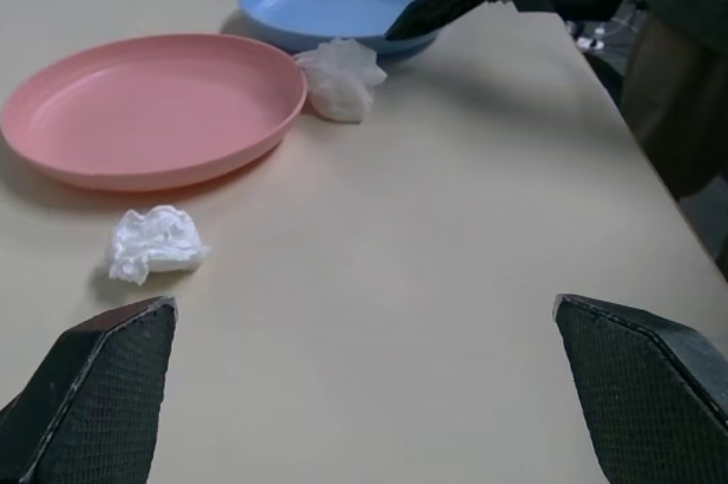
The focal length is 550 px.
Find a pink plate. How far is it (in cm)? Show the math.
Position in the image: (159, 112)
Edges: (3, 129), (304, 96)
Span in pixels = √((304 - 3)² + (129 - 96)²) = 303 px
True span ≈ 19.0 cm
Distance = focal length · true span / span in pixels = 550 · 19.0 / 303 = 34.5 cm
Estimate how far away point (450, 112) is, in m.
0.389
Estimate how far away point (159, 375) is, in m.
0.094
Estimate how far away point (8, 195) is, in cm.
32.4
